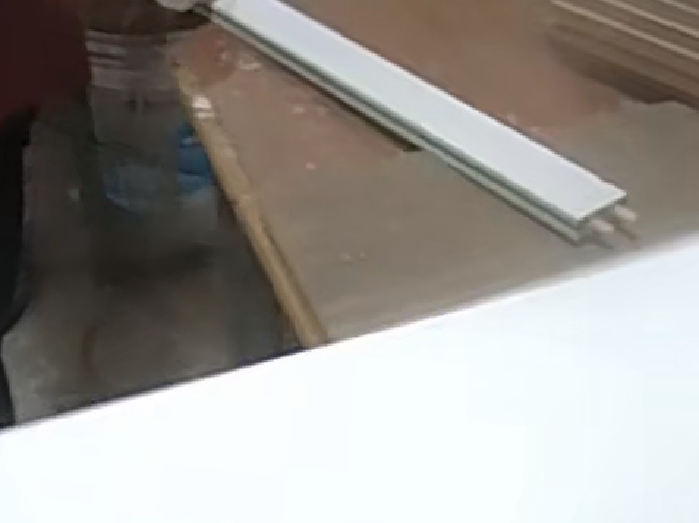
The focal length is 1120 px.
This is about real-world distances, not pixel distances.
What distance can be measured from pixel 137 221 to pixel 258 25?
1.05m

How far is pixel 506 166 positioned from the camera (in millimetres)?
738

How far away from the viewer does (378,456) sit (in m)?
0.18

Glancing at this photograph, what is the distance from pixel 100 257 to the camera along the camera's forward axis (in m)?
1.89

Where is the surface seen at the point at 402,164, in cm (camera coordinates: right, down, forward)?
(3.6, -6.6, 76.0)

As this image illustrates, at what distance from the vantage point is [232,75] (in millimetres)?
841

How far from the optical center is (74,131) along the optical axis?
1627 mm

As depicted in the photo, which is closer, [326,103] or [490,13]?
[326,103]

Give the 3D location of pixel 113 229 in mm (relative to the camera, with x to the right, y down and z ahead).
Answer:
(-383, -54, 1883)

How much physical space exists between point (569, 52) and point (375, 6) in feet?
0.60

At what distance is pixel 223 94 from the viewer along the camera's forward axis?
82.7 cm

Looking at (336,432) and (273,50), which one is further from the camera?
(273,50)

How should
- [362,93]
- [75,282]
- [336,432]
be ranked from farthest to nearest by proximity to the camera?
[75,282]
[362,93]
[336,432]

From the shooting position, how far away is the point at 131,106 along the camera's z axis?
1.82m

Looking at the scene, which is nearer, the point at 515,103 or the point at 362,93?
the point at 362,93

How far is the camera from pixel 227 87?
83.2 cm

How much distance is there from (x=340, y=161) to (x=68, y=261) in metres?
1.20

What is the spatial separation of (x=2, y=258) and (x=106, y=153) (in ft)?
2.26

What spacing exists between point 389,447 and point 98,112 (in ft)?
5.51

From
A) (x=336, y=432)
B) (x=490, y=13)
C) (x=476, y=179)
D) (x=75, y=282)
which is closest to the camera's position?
(x=336, y=432)

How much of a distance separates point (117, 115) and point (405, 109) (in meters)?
1.10

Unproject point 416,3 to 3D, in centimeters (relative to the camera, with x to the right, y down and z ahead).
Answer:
(5.7, -21.9, 94.5)

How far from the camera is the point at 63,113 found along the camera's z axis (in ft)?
5.12
